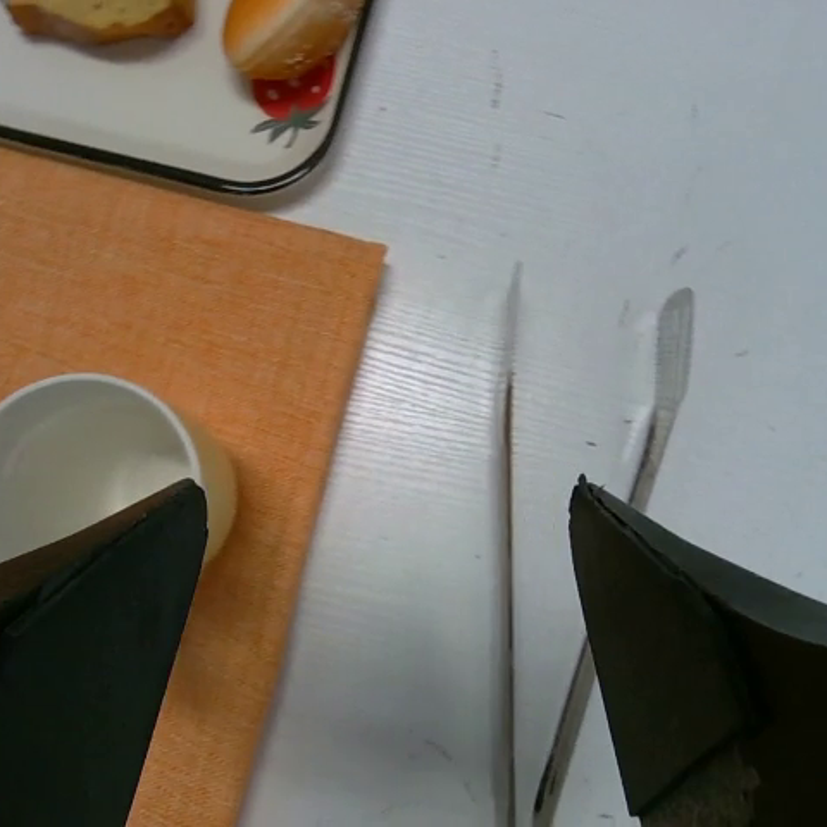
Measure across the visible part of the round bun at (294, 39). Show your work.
True span ≈ 5.6 cm
Edge pixels: (224, 39), (343, 39)
Apparent span = 343 - 224 = 119 px
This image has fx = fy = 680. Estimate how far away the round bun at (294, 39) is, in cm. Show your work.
Depth = focal length × true span / apparent span = 680 × 5.6 / 119 = 32.0 cm
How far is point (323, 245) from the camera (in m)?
0.315
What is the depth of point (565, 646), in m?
0.318
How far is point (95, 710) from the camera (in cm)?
9.9
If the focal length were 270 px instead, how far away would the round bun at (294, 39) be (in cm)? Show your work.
Depth = focal length × true span / apparent span = 270 × 5.6 / 119 = 12.7 cm
